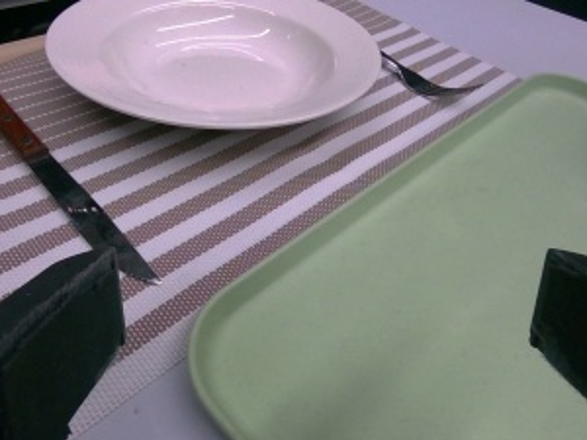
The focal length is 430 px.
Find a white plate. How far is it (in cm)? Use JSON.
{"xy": [210, 63], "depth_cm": 30.3}
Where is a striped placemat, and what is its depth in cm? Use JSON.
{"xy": [210, 194], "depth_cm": 22.6}
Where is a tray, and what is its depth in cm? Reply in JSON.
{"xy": [368, 366], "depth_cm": 16.6}
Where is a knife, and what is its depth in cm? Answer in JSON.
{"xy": [94, 225], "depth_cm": 20.2}
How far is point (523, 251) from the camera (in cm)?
21.7
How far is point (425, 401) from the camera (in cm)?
15.8
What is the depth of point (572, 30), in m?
0.454
